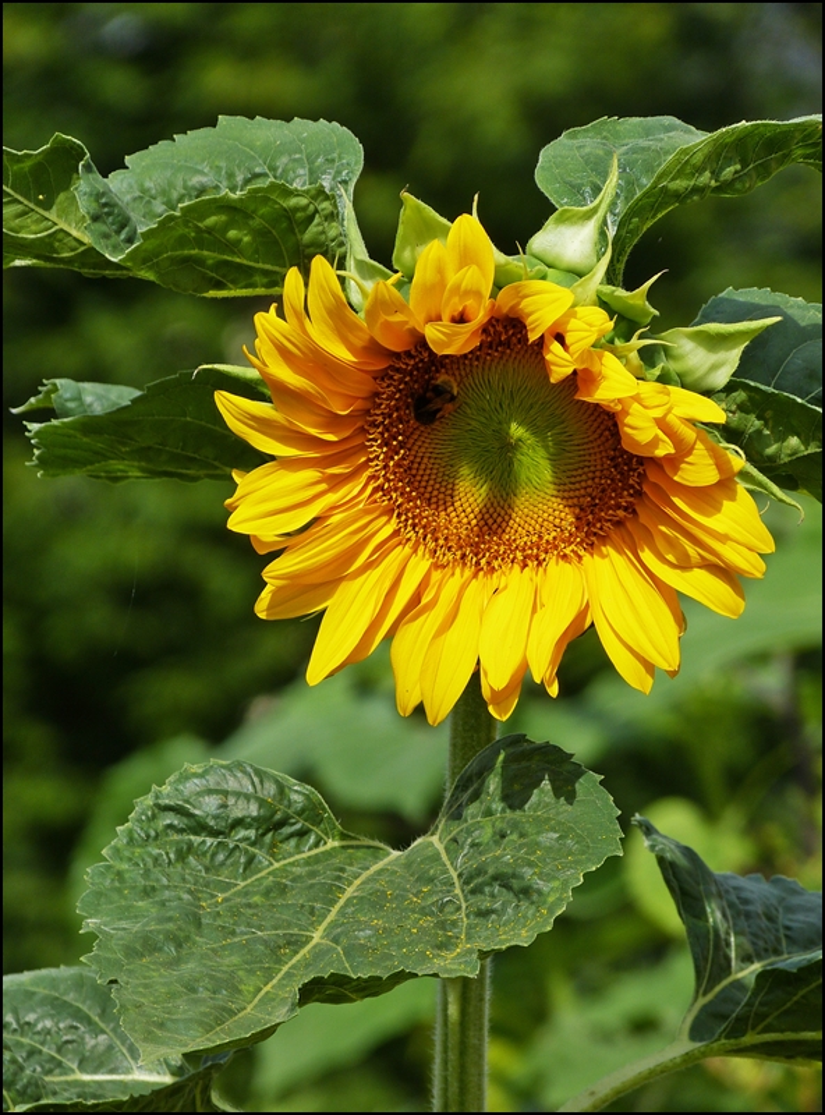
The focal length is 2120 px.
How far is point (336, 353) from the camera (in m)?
0.746
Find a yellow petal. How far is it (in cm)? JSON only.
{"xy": [453, 650], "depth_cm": 76.2}
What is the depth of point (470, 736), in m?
0.780
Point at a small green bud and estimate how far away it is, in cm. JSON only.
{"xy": [710, 351], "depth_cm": 72.4}
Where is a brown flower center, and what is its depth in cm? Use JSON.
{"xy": [495, 455], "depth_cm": 79.6}
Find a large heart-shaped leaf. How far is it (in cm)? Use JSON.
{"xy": [328, 891], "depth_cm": 71.9}
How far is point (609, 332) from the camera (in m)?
0.716
